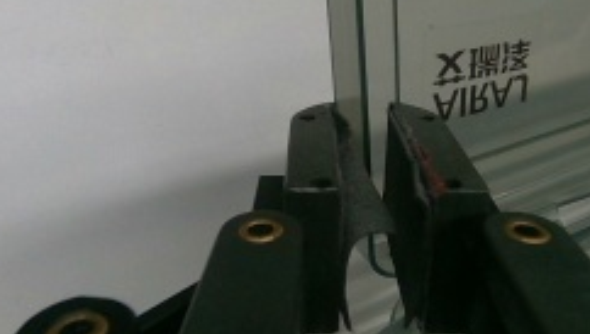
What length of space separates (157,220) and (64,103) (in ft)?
0.141

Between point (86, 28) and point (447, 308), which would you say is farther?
point (86, 28)

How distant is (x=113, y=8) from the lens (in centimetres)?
16.4

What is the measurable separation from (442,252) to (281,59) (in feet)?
0.345

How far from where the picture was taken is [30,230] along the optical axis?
0.132 m

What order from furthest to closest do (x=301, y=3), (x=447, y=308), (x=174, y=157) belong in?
(x=301, y=3), (x=174, y=157), (x=447, y=308)

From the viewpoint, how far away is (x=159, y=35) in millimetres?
163

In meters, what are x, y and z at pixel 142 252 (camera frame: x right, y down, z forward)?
(-0.038, 0.021, 0.134)

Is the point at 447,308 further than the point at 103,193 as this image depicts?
No

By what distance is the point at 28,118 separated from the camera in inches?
5.64

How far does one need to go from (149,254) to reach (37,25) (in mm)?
79

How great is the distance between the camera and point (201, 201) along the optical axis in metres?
0.143

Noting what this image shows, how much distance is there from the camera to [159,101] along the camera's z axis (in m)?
0.154

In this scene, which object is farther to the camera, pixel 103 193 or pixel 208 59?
pixel 208 59

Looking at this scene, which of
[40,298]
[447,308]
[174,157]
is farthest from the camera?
[174,157]

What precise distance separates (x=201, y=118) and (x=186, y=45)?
0.027 m

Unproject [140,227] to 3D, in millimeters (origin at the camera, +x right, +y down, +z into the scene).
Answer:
(-39, 15, 137)

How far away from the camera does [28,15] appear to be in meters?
0.157

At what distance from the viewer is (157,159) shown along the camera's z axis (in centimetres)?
14.6

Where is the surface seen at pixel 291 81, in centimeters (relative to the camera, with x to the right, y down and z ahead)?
(-0.1, -2.7, 16.5)

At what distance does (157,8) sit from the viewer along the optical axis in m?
0.168

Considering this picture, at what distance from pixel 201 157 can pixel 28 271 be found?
0.164 feet
